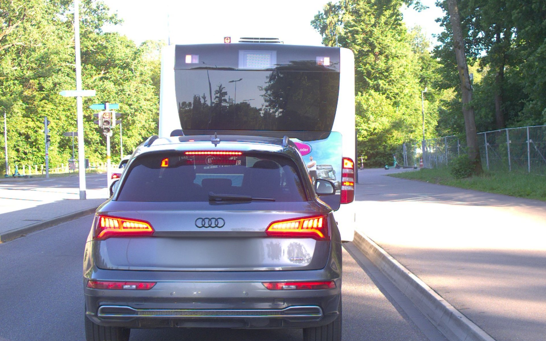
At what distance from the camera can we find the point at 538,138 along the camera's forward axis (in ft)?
132

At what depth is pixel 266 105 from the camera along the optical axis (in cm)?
1236

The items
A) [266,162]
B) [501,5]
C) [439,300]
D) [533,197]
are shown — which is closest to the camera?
[266,162]

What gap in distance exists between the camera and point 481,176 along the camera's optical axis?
127 feet

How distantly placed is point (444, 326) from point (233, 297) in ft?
8.95

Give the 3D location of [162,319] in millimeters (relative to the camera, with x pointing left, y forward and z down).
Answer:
(735, 6523, 980)

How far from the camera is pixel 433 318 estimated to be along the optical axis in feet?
29.8

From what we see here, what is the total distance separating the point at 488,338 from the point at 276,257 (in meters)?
1.84

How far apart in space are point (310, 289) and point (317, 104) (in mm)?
6021

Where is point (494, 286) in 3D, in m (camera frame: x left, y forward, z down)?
(-2.19, 9.76, 1.15)

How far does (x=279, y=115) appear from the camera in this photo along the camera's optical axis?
1237 centimetres

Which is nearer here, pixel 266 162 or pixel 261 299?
pixel 261 299

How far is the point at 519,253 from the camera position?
1256 centimetres

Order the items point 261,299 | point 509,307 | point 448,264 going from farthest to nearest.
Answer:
point 448,264 → point 509,307 → point 261,299

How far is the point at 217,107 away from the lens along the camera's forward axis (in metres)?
12.3

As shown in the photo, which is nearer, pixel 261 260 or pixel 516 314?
pixel 261 260

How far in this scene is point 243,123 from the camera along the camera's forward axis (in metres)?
12.3

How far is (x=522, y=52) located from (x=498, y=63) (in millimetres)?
4968

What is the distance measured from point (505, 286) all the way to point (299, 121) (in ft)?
12.0

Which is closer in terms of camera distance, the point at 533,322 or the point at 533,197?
the point at 533,322

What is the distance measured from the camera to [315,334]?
7.09 m

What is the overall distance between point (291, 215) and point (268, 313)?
2.19 feet

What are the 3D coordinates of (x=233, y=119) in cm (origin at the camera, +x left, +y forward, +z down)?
(49, 1238, -64)
